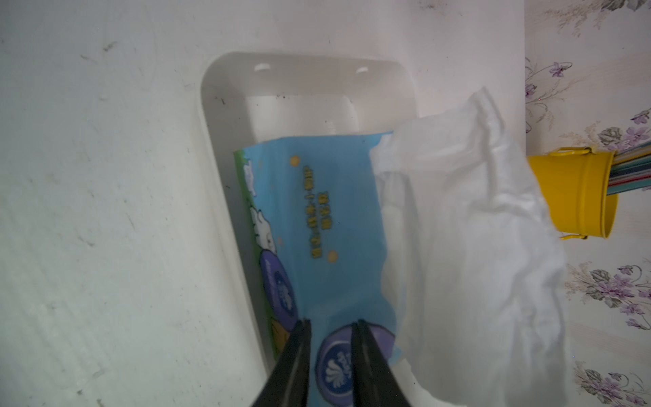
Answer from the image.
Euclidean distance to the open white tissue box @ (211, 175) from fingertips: 10 centimetres
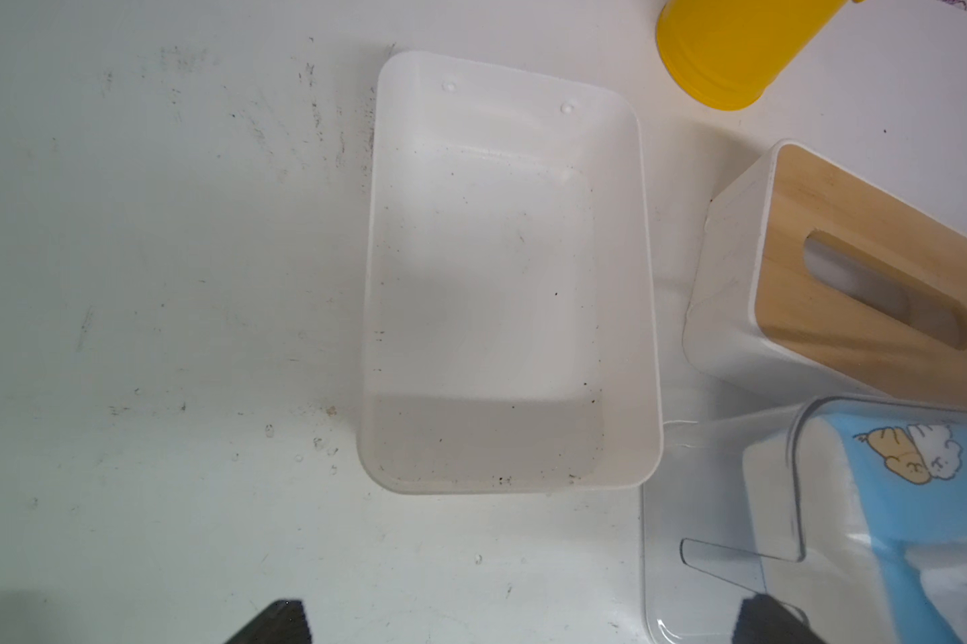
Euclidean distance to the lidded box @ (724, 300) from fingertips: 20 centimetres
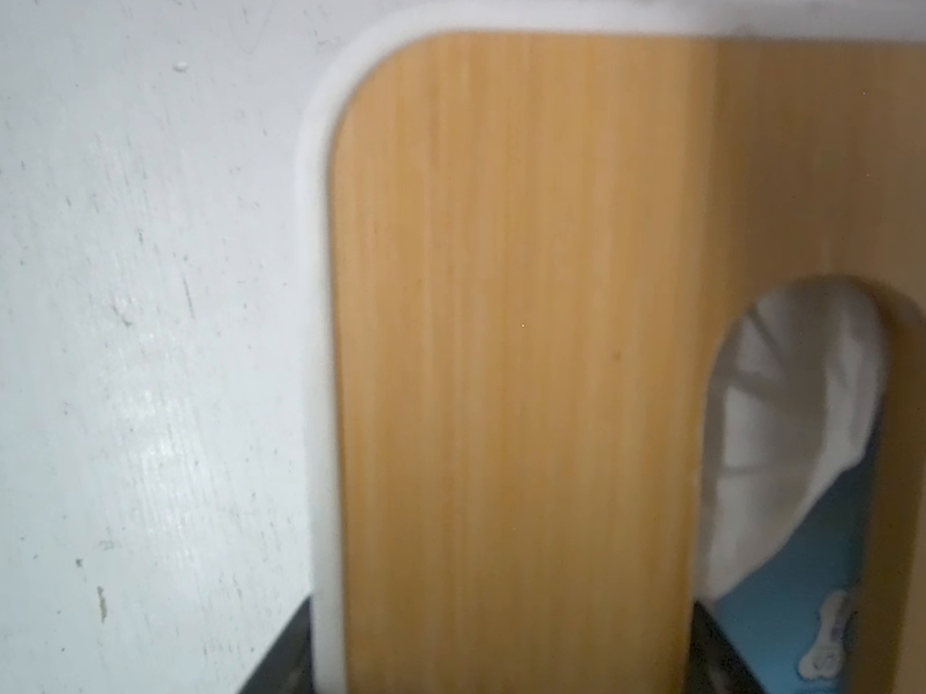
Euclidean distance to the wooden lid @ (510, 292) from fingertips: 5 centimetres
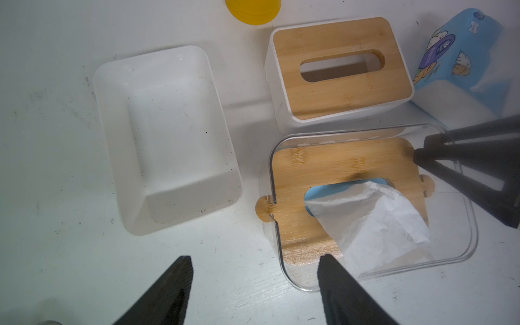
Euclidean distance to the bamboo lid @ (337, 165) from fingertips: 14 centimetres
